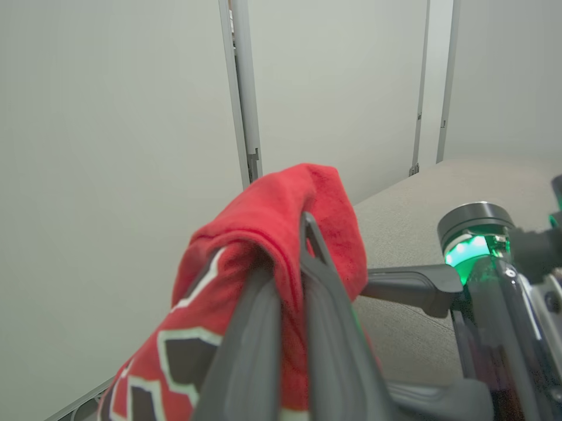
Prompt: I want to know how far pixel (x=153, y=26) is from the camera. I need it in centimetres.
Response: Approx. 54.1 centimetres.

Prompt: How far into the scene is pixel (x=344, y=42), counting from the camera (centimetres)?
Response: Approx. 88.6 centimetres.

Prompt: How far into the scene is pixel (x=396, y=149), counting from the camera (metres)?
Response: Approx. 1.298 metres.

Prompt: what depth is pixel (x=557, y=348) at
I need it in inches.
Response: Approx. 3.8 inches.

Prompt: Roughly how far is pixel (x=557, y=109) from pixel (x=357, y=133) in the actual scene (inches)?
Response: Approx. 29.4 inches.

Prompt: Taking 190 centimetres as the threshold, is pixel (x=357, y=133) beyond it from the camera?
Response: No.

